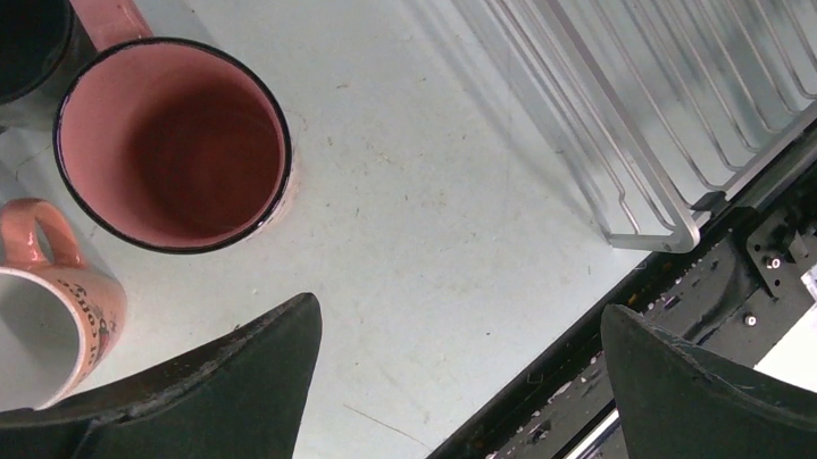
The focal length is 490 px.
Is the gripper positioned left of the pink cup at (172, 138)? no
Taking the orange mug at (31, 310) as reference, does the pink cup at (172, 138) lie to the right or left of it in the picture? right
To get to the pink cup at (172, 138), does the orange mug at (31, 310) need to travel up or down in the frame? up
